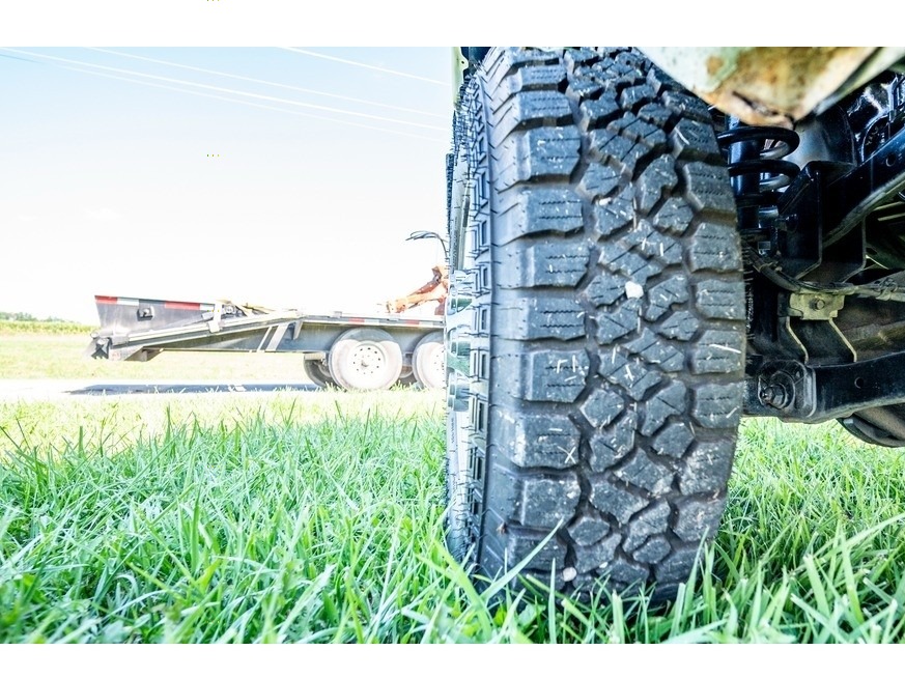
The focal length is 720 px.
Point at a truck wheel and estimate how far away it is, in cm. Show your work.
Position in the image: (590, 320)
Edge pixels: (582, 53), (590, 589)
Size in pixels = √((590 − 582)² + (589 − 53)²) = 536 px
Real size ≈ 68.0 cm
Depth = focal length × real size ÷ size in pixels = 720 × 68.0 ÷ 536 = 91.3 cm
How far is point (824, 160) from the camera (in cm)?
102.8
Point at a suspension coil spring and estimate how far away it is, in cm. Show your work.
Position in the image: (759, 165)
Edge pixels: (754, 224), (759, 126)
Size in pixels = √((759 − 754)² + (224 − 126)²) = 98 px
Real size ≈ 15.1 cm
Depth = focal length × real size ÷ size in pixels = 720 × 15.1 ÷ 98 = 110.9 cm
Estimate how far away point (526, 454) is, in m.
0.887
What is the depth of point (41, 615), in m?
0.943
